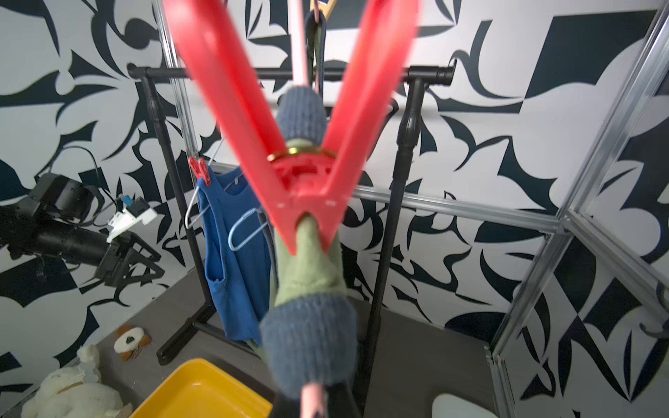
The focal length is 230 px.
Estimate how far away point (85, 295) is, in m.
0.728
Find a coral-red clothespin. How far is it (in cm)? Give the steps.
Location: (198, 166)
Edges: (194, 158), (208, 185)
Apparent size = sqrt((208 - 194)**2 + (185 - 158)**2) = 30 px
Physical size ~ 4.8 cm
Depth = focal length * physical size / apparent size = 230 * 4.8 / 30 = 36.8 cm
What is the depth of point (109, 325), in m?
0.803
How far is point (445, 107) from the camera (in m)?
0.554
